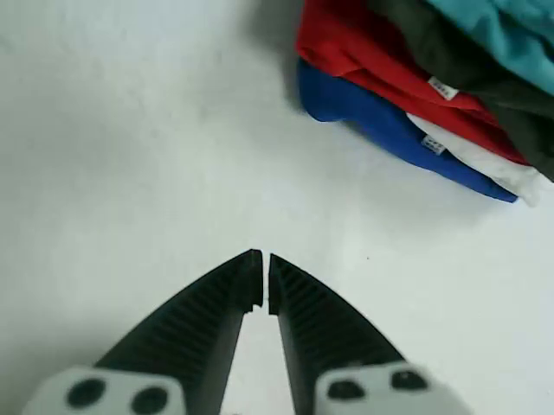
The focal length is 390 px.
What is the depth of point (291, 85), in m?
0.24
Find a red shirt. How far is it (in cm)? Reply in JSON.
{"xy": [347, 41], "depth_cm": 18.7}
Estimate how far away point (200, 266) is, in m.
0.24
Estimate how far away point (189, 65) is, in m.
0.23
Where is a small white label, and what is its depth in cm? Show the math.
Location: (447, 91)
Opposite edges: (428, 81), (454, 96)
Size in pixels = √((454 − 428)² + (96 − 81)²) = 30 px
True size ≈ 1.4 cm
Depth = focal length × true size / size in pixels = 390 × 1.4 / 30 = 18.2 cm
